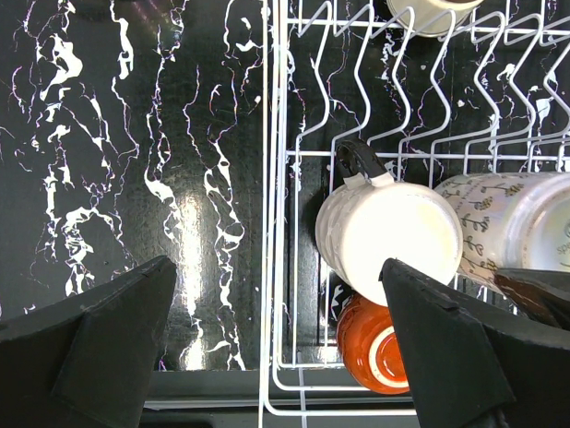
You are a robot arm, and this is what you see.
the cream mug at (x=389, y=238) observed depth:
227 mm
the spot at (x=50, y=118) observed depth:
322 mm
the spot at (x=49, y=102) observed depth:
321 mm
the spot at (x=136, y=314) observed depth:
109 mm
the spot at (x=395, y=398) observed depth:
353 mm
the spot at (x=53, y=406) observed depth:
70 mm
